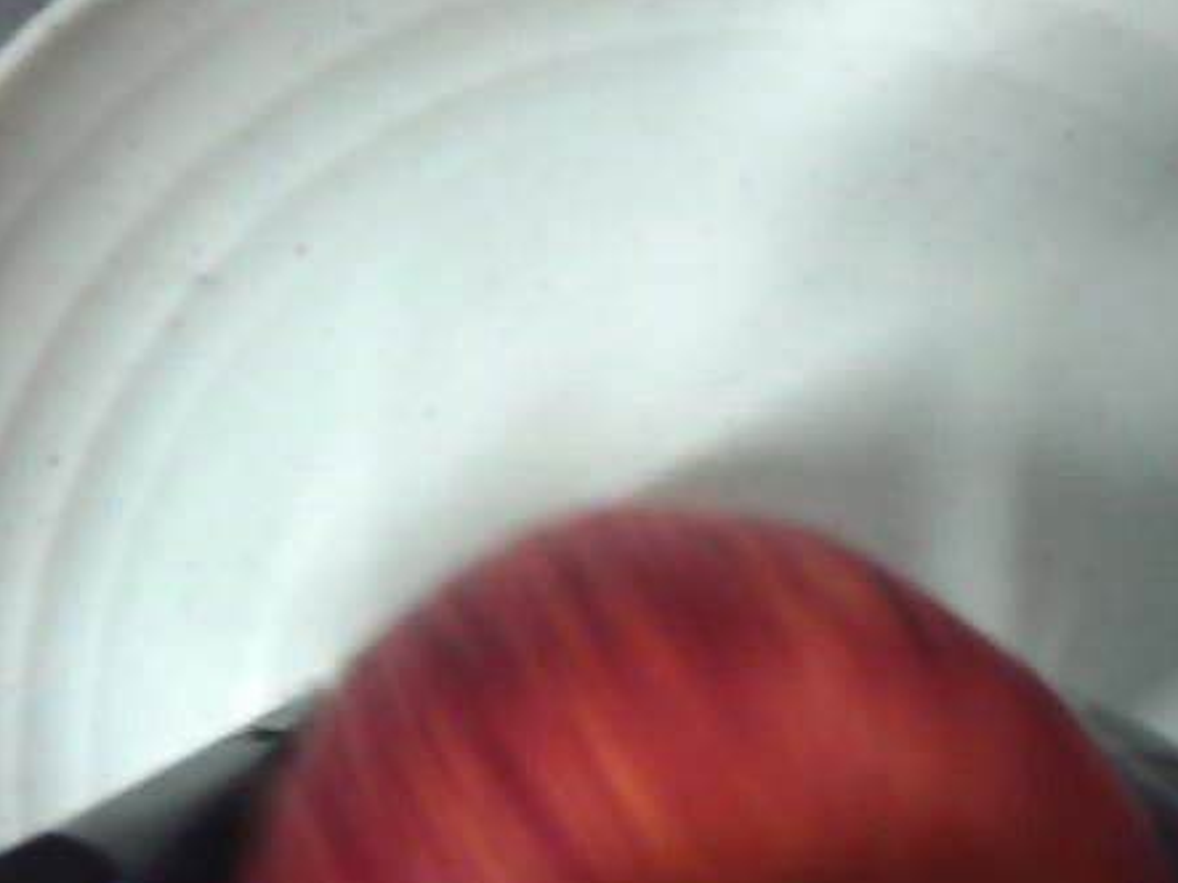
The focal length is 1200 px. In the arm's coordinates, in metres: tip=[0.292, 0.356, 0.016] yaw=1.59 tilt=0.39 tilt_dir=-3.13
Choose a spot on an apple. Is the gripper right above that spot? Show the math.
Apple: at (703, 847)
Spot straight below the gripper: (695, 725)
Offset right in the image ~ 0.000 m
Offset up in the image ~ 0.003 m
Image right, in the arm's axes = (cos(yaw), sin(yaw)) = (cos(1.59), sin(1.59)) = (-0.019, 1.000)
Image up, in the arm's axes = (-sin(yaw), cos(yaw)) = (-1.000, -0.019)
Move = offset right * image right + offset up * image up = 0.000 * (-0.019, 1.000) + 0.003 * (-1.000, -0.019) = (-0.003, 0.000) m
New position = tip + move = (0.292, 0.356) + (-0.003, 0.000) = (0.289, 0.356) m
Length of the move = sqrt((-0.003)**2 + 0.000**2) = 0.003 m
Lined up (within 0.02 m)? 0.003 < 0.02, so yes
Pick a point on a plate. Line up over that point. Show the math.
Plate: at (360, 259)
Spot straight below the gripper: (695, 725)
Offset right in the image ~ -0.035 m
Offset up in the image ~ 0.049 m
Image right, in the arm's axes = (cos(yaw), sin(yaw)) = (cos(1.59), sin(1.59)) = (-0.019, 1.000)
Image up, in the arm's axes = (-sin(yaw), cos(yaw)) = (-1.000, -0.019)
Move = offset right * image right + offset up * image up = -0.035 * (-0.019, 1.000) + 0.049 * (-1.000, -0.019) = (-0.048, -0.036) m
New position = tip + move = (0.292, 0.356) + (-0.048, -0.036) = (0.244, 0.320) m
Length of the move = sqrt((-0.048)**2 + (-0.036)**2) = 0.060 m
Lined up to begin with (within 0.02 m)? 0.060 >= 0.02, so no
